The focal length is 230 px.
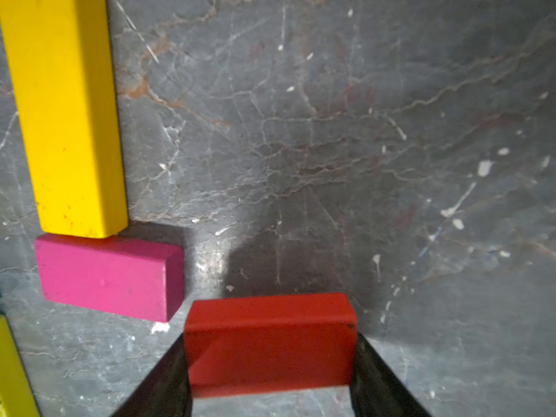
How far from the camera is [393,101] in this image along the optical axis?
0.270ft

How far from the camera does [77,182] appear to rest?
8.8 cm

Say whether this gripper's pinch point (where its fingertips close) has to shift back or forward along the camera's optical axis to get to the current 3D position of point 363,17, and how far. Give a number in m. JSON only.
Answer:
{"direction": "back", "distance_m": 0.017}

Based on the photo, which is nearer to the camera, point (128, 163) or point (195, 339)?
point (195, 339)

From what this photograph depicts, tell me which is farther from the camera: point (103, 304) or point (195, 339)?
point (103, 304)

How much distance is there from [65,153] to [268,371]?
105 mm

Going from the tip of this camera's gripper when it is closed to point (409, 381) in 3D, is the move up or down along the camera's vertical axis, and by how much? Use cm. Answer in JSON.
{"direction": "down", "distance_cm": 2.4}

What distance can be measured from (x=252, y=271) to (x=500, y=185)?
0.101 m

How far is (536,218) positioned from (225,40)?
12.8 centimetres

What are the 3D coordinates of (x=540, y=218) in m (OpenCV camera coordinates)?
(0.096, 0.003, 0.084)

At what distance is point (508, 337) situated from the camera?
96 millimetres

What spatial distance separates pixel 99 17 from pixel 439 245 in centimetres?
14.8

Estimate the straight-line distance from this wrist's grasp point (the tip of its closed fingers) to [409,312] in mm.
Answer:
56

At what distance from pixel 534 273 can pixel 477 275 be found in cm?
2.0

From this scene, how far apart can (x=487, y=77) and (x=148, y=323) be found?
6.72 inches

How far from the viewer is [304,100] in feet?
0.283

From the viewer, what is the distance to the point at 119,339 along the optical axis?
125 millimetres

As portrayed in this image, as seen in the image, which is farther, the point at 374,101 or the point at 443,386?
the point at 443,386

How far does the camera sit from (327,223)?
9.6cm

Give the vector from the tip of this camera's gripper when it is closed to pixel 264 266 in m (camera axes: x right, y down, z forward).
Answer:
(-0.008, -0.027, 0.009)

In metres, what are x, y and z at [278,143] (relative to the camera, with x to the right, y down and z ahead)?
(0.000, -0.024, 0.091)

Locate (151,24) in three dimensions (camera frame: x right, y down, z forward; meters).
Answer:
(-0.046, -0.063, 0.086)

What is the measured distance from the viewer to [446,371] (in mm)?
104

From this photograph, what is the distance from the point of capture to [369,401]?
7.7 centimetres

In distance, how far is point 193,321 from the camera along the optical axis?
8.2 cm
